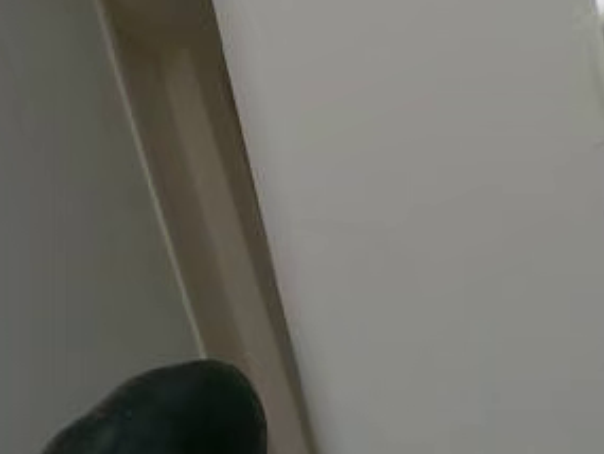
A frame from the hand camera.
Please estimate how far the spot at pixel <393, 361> lies from the flat white upright board at <437, 264>.
=> They're about 0.014 m apart.
Estimate the camera's range to the flat white upright board at <437, 264>.
=> About 0.110 m.
Tell me the distance between the spot at pixel <340, 234> and the spot at pixel <535, 166>.
=> That's roughly 0.026 m.
